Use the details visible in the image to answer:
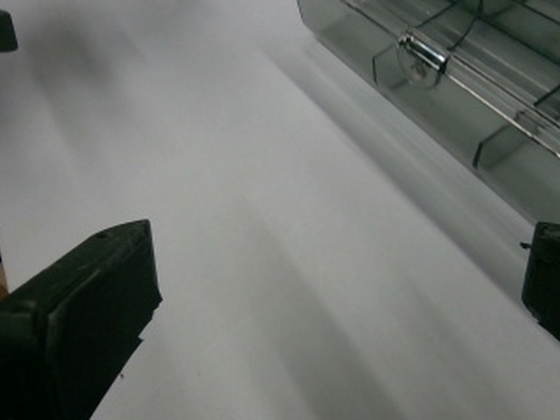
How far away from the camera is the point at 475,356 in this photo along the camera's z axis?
0.391 feet

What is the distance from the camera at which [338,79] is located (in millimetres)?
190

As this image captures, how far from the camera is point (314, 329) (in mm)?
138

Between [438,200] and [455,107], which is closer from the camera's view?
[455,107]

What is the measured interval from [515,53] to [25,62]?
30.1 cm

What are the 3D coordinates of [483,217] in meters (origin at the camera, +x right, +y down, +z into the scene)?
(0.077, 0.003, 0.139)

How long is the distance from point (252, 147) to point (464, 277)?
10.9 cm

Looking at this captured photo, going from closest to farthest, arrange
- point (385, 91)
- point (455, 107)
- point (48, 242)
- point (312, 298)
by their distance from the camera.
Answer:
1. point (455, 107)
2. point (312, 298)
3. point (385, 91)
4. point (48, 242)

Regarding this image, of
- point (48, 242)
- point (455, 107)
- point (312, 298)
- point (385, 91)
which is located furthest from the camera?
point (48, 242)

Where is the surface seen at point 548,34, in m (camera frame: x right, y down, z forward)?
(0.125, -0.082, 0.166)

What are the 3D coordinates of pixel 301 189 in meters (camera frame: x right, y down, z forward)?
(0.010, -0.009, 0.166)

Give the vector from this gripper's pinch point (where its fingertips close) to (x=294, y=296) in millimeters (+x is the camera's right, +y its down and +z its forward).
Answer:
(-11, 27, 34)

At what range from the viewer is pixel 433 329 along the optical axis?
0.126 meters

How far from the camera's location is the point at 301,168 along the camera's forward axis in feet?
0.561

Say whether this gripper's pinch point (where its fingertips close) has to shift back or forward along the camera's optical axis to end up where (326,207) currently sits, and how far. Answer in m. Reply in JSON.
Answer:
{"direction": "forward", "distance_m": 0.047}

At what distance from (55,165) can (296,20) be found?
15.7 cm

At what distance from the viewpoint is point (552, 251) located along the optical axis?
0.077 meters

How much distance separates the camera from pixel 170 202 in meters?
0.182

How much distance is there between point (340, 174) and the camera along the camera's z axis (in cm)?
16.4

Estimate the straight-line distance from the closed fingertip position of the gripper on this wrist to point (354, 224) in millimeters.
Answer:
42

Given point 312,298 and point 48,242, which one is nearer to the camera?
point 312,298

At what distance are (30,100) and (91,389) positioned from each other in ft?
0.798

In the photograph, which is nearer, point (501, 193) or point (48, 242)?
point (501, 193)

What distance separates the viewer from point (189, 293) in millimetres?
158

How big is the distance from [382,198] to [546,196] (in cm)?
6.0

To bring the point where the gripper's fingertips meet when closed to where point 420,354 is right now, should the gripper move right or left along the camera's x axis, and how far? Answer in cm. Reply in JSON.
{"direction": "right", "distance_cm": 3.0}

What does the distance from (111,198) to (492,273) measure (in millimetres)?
172
